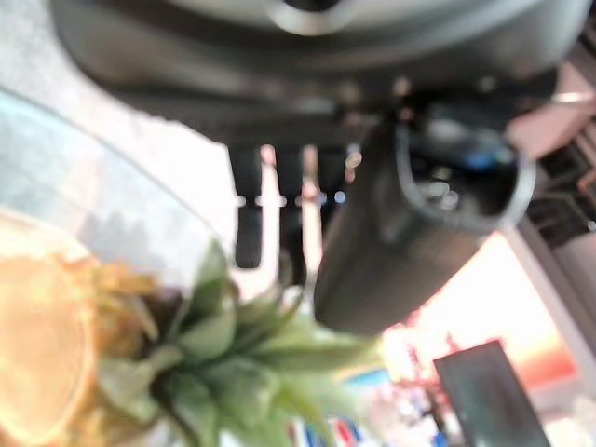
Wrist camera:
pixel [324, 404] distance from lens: 14 cm
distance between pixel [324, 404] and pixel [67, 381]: 11 cm
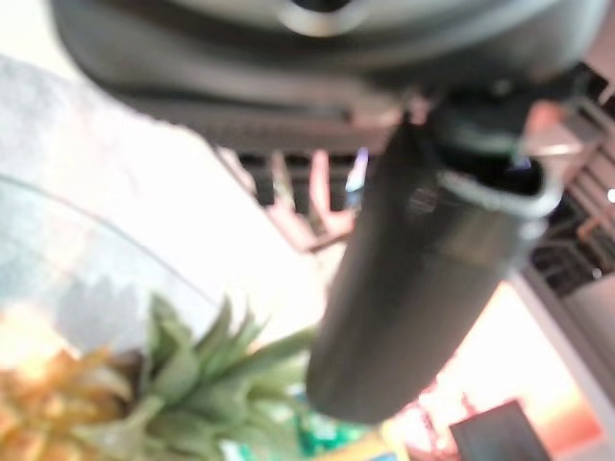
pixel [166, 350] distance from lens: 15 cm
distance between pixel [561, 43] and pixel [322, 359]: 10 cm
